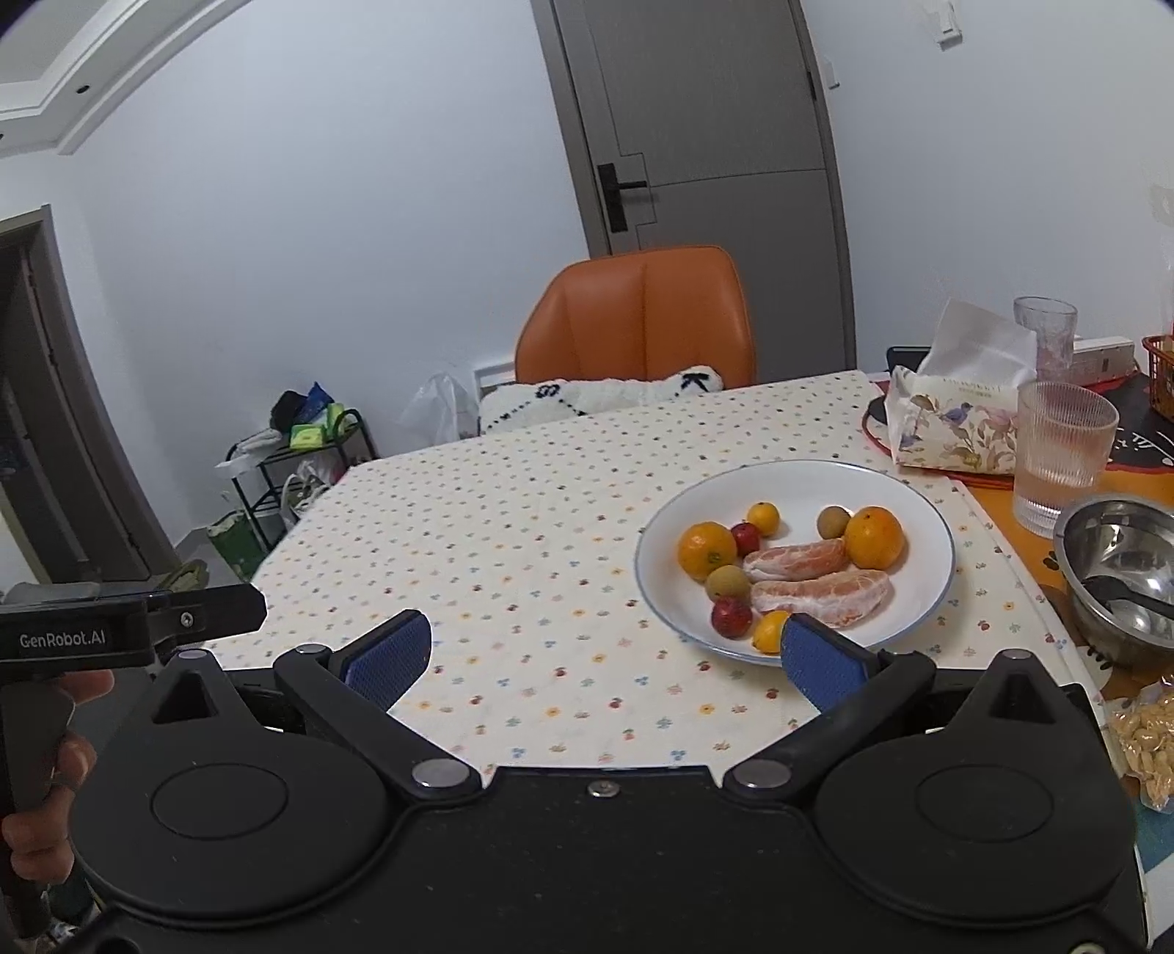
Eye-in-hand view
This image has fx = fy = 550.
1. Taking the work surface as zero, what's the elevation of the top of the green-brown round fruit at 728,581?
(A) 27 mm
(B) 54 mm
A
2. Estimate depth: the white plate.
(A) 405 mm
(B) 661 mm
A
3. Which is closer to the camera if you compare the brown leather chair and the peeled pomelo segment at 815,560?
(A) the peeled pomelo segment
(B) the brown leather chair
A
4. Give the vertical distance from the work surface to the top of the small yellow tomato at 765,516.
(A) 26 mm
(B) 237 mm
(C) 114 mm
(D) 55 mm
A
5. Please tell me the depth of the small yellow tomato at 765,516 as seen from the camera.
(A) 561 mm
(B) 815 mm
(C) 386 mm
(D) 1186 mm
C
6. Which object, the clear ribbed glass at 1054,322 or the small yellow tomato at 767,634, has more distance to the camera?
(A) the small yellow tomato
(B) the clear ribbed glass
B
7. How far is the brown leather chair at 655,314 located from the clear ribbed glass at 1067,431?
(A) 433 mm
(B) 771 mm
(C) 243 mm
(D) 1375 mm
B
